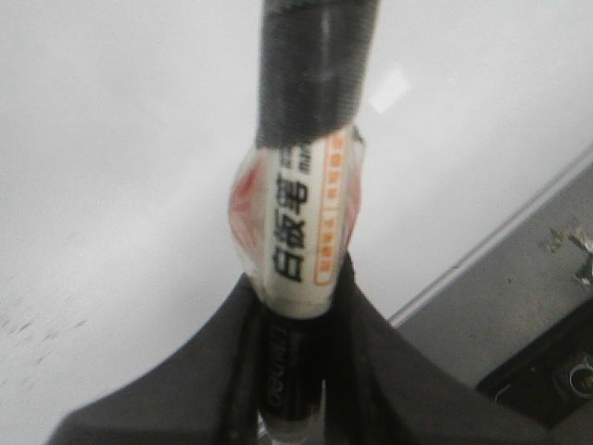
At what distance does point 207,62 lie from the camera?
235 mm

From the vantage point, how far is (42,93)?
215mm

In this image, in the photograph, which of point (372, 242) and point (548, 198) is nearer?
point (372, 242)

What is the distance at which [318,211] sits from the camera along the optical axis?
0.278ft

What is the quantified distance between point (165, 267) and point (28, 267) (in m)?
0.076

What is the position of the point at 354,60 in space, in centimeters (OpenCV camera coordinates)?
(0.9, -2.3, 7.5)

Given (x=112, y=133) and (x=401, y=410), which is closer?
(x=401, y=410)

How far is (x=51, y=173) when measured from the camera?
0.236 metres

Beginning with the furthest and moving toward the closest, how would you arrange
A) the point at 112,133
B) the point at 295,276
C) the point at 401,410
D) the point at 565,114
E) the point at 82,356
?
the point at 565,114 > the point at 82,356 > the point at 112,133 > the point at 295,276 > the point at 401,410

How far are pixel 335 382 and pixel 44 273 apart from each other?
0.228 meters

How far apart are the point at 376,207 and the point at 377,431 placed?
26.9 centimetres

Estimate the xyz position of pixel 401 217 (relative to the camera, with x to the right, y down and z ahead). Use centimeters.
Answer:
(8.0, 1.2, 34.7)

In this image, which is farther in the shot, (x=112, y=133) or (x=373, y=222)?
(x=373, y=222)

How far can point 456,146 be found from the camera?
1.074 ft

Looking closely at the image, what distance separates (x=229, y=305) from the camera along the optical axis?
101mm

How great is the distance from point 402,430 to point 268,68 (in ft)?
0.190

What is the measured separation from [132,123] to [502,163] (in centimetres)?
27.1

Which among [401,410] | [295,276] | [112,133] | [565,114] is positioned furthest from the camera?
[565,114]

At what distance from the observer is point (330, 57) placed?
0.072m

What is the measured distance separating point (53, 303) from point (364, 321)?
24.8 cm

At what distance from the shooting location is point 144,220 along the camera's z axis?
0.887 ft

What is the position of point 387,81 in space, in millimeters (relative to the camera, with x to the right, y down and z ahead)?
(55, -74, 279)

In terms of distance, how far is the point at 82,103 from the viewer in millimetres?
223
